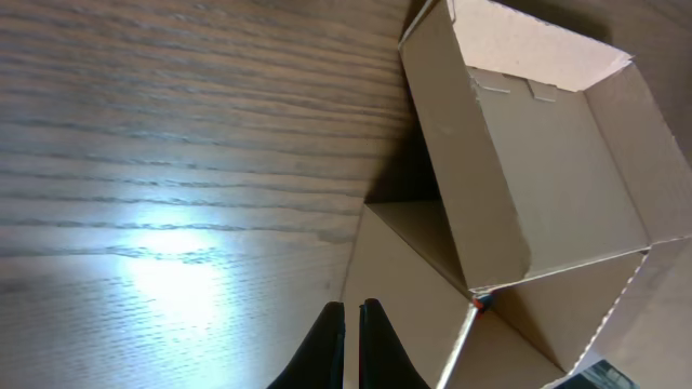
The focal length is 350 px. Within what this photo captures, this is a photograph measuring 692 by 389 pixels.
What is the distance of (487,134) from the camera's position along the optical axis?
0.146 m

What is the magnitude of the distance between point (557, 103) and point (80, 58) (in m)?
0.290

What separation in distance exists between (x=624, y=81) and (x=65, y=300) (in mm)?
389

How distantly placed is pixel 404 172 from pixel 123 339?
0.645ft

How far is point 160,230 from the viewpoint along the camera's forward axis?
0.178 meters

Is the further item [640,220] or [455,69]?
[640,220]

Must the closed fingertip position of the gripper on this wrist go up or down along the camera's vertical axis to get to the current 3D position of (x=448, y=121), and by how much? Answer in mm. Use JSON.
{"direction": "up", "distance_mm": 68}

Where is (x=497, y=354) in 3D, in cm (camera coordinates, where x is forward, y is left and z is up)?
(31.6, -13.5, -14.5)

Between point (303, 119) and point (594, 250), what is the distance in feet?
0.627

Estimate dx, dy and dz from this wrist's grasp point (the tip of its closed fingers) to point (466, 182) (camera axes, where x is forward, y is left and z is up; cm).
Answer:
(6.1, -5.3, 4.0)

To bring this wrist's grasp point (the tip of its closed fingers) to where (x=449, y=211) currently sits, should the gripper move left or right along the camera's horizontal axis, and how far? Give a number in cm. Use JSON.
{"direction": "right", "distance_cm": 4.9}

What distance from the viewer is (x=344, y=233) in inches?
9.46

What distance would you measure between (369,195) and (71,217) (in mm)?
160

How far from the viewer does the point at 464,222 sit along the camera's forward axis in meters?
0.159

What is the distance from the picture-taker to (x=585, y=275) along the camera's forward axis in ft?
0.962

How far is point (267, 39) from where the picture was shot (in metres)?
0.163

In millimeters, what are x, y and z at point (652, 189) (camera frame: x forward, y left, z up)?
(257, -224, 4)

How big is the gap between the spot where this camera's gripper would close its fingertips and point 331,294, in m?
0.171

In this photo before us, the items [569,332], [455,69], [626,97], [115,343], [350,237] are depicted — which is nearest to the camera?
[455,69]

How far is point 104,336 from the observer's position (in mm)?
188

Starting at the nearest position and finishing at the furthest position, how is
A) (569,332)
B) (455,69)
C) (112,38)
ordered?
1. (112,38)
2. (455,69)
3. (569,332)

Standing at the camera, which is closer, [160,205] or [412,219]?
[160,205]

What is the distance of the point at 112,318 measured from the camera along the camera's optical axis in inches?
7.32

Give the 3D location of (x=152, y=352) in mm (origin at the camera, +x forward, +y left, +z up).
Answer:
(208, 117, -94)

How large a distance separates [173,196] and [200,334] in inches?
3.87

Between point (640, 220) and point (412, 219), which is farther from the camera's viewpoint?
point (640, 220)

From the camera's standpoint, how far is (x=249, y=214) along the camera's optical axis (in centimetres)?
19.9
